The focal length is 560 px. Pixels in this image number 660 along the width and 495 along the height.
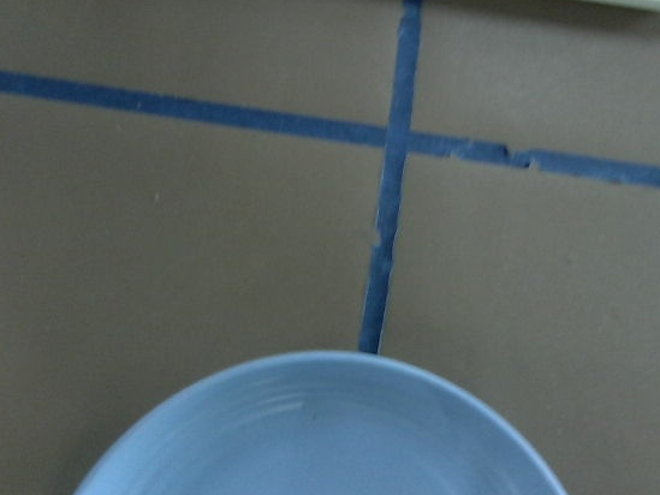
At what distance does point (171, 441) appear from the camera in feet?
0.680

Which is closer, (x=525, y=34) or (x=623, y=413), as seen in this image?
(x=623, y=413)

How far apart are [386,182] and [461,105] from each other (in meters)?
0.049

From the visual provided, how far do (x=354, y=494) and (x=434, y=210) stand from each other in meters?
0.119

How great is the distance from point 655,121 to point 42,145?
0.886 feet

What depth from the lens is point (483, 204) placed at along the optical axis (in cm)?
23.9

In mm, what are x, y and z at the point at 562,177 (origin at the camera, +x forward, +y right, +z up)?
(241, 101, 31)

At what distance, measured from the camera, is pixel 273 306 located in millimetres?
232

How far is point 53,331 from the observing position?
230 mm

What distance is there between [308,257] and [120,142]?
0.314ft

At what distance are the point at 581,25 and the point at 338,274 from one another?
0.525ft

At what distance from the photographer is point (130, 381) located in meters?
0.227

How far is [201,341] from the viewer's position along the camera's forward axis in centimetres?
23.0

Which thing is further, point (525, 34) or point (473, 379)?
point (525, 34)

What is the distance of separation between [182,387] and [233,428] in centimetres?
2.9

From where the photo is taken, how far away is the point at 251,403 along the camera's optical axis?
213 millimetres

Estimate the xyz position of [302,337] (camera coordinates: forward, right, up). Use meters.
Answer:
(0.231, -0.011, -0.037)

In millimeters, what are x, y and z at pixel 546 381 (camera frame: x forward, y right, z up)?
(229, 89, -55)

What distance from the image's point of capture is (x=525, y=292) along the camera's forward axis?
23.4 centimetres

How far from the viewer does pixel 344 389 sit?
0.705 ft
